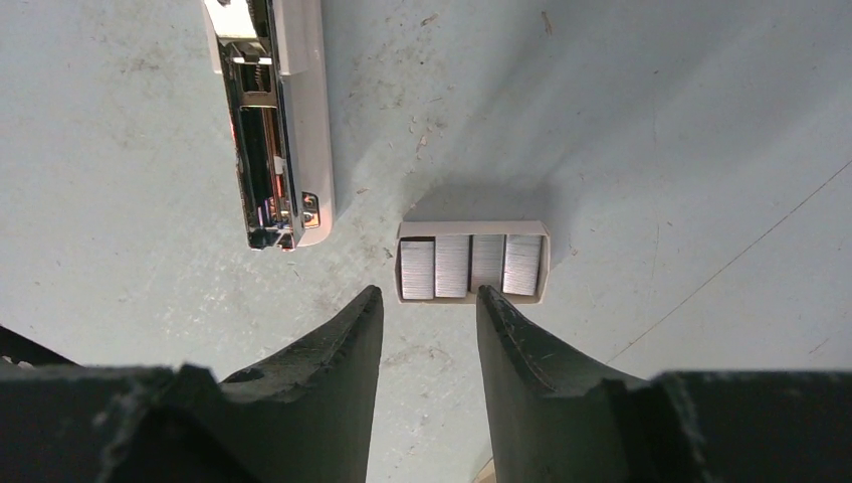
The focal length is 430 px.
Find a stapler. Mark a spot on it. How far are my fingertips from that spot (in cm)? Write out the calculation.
Where the fingertips would meet: pixel (427, 294), depth: about 14.9 cm
Stapler: pixel (264, 32), depth: about 11.2 cm
Ahead = object depth - fingertip depth = 11.2 - 14.9 = -3.7 cm
Right of the fingertips: about -4.2 cm
Down from the fingertips: about -7.2 cm
Distance = sqrt(ahead^2 + right^2 + down^2) = sqrt((-3.7)^2 + (-4.2)^2 + (-7.2)^2) = 9.1 cm
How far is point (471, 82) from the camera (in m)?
0.14
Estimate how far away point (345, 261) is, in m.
0.18
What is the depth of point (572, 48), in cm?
13.9
